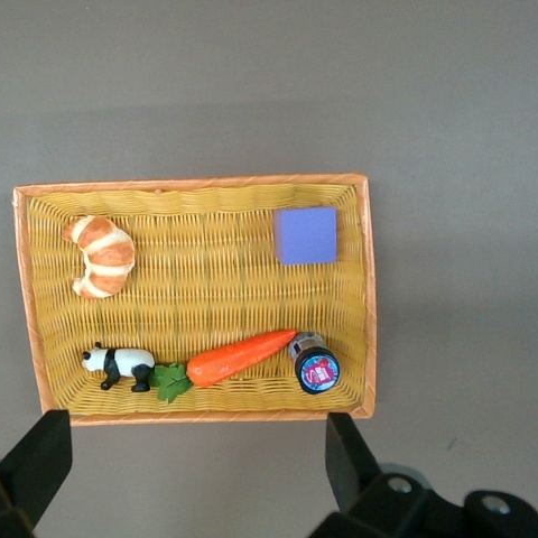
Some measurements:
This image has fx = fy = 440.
1. How far to go forward till I'm level with the orange carrot? A rough figure will do.
36 cm.
2. distance from fingertips to the basket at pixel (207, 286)? A rough figure will do.
39 cm.
